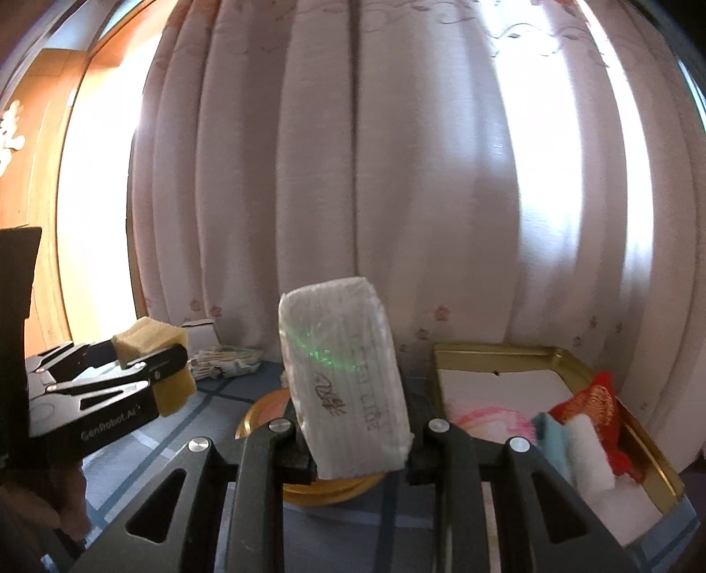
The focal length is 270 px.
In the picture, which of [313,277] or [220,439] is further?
[313,277]

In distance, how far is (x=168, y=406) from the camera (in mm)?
147

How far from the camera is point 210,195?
0.278m

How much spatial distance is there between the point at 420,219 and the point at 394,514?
283mm

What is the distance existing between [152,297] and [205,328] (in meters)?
0.142

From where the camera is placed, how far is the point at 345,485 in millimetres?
140

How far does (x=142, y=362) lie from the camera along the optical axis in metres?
0.120

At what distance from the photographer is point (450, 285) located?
0.983ft

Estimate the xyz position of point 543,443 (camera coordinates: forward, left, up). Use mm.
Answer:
(140, -133, -99)

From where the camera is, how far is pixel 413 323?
0.331 m

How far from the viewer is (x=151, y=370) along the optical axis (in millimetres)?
123

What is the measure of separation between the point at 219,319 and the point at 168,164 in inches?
9.48

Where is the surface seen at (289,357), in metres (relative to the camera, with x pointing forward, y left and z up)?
(0.062, 0.016, -0.013)

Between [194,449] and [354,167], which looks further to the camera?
[354,167]

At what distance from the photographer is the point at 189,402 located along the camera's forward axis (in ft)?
0.828

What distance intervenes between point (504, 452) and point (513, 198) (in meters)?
0.276

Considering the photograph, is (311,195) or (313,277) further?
(313,277)

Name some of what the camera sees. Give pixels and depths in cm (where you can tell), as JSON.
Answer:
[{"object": "gold tray", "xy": [652, 467]}, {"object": "round gold tin", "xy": [326, 489], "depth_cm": 13.6}, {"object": "tissue pack", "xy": [348, 388], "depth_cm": 6.0}]
